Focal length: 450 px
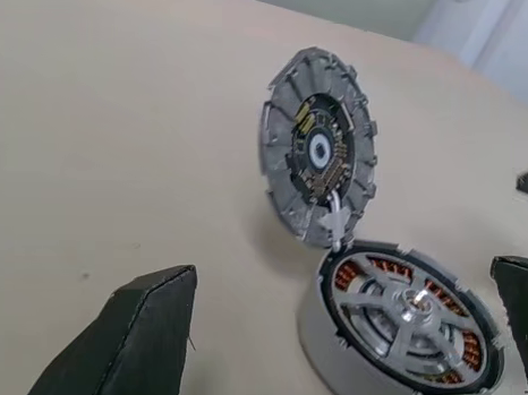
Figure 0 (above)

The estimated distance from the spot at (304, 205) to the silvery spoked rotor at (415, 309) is 6.6 centimeters.
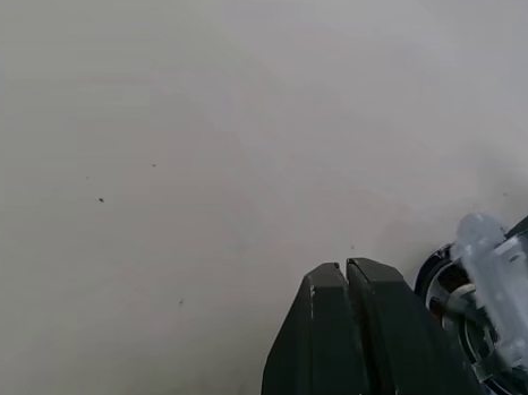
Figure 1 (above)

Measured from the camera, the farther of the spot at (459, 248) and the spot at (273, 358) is the spot at (459, 248).
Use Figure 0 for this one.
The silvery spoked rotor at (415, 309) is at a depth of 18.7 centimeters.
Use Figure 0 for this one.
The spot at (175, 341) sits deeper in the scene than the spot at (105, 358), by 2.5 centimeters.
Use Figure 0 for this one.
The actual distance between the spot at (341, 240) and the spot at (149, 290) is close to 13.8 centimeters.
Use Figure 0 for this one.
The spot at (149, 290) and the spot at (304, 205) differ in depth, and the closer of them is the spot at (149, 290).
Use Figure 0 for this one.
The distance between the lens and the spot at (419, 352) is 16.9 centimeters.
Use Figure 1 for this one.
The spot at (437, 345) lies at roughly 6.4 centimeters from the camera.
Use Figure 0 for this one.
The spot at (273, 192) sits 17.9 centimeters from the camera.
